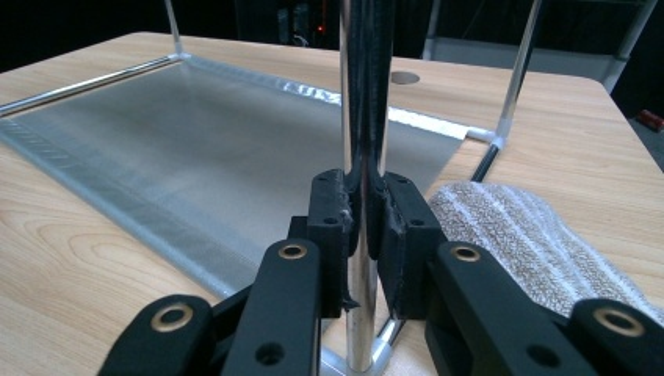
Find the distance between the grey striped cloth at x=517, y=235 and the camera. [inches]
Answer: 5.5 inches
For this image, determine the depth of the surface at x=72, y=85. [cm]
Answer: 43.9 centimeters
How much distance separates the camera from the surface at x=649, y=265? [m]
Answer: 0.207 meters
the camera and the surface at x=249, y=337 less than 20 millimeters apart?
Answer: no
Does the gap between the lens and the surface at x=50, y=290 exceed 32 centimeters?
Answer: no
